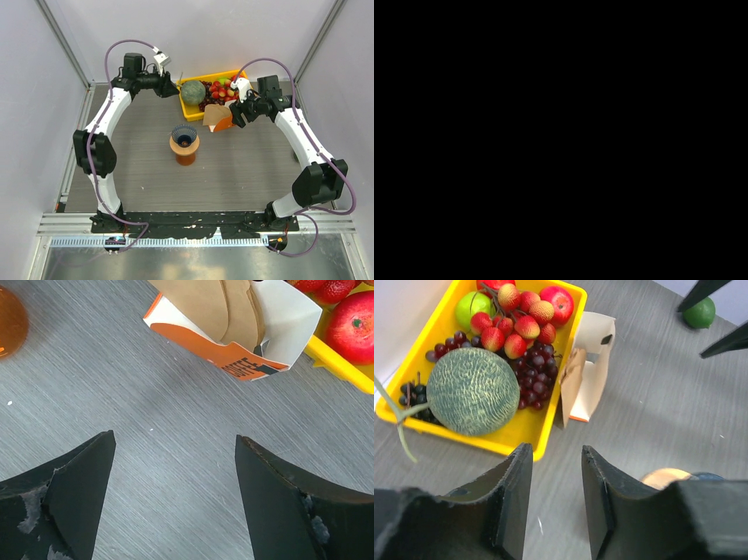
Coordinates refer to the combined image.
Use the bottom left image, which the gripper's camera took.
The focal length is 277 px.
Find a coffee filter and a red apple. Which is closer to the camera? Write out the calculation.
Coffee filter: at (205, 288), depth ≈ 24.7 cm
Red apple: at (364, 319), depth ≈ 27.3 cm
Depths: 24.7 < 27.3
Closer to the camera: coffee filter
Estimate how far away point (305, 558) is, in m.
0.071
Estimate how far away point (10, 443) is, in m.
0.335
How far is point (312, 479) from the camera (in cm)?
8.7
